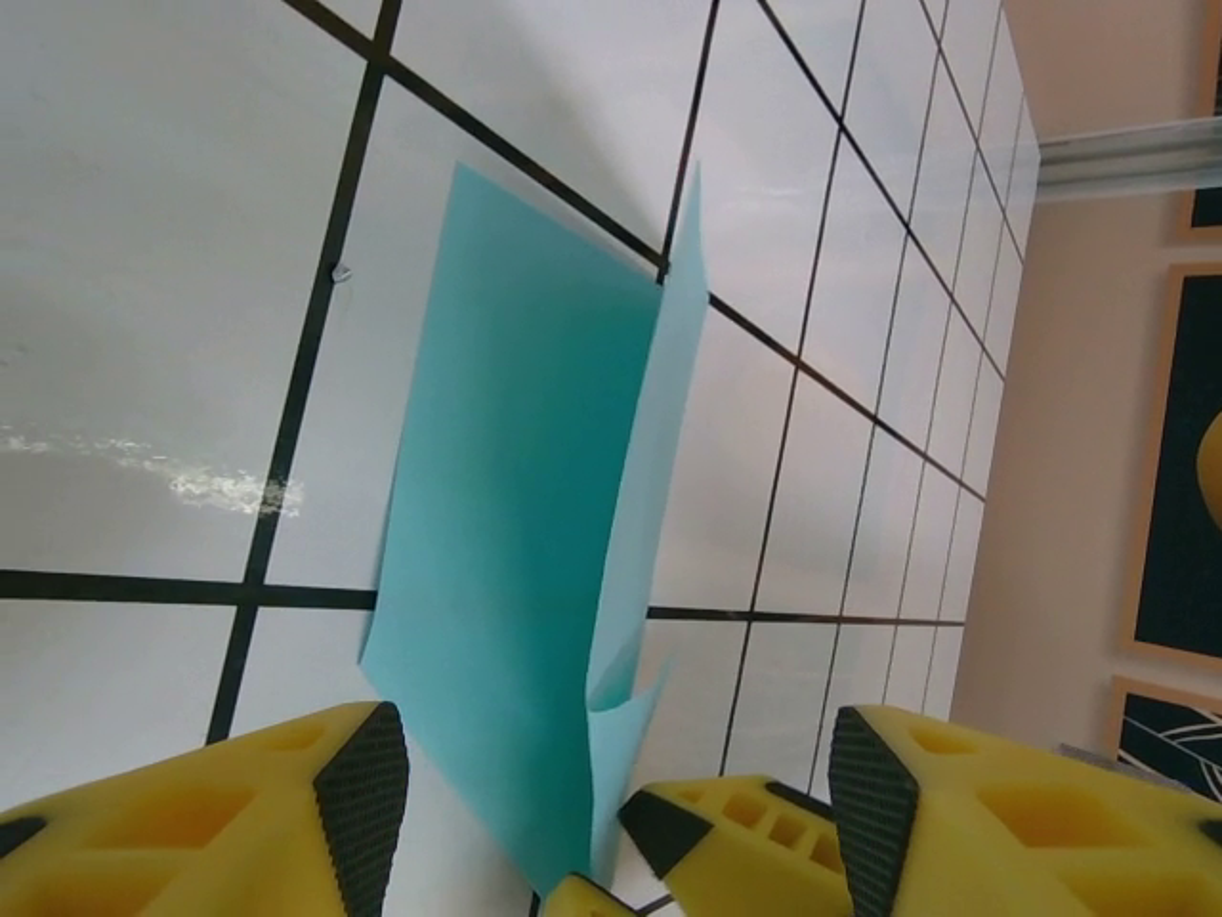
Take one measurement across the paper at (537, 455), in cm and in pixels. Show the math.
True size ≈ 14.9 cm
Edges: (492, 831), (565, 230)
Size in pixels = √((565 - 492)² + (831 - 230)²) = 605 px
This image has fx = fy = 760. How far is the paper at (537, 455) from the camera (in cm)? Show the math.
Depth = focal length × true size / size in pixels = 760 × 14.9 / 605 = 18.7 cm
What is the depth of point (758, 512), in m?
0.285
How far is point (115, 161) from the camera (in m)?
0.107
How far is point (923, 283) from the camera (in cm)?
41.4
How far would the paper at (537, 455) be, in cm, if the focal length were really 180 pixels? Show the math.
Depth = focal length × true size / size in pixels = 180 × 14.9 / 605 = 4.4 cm
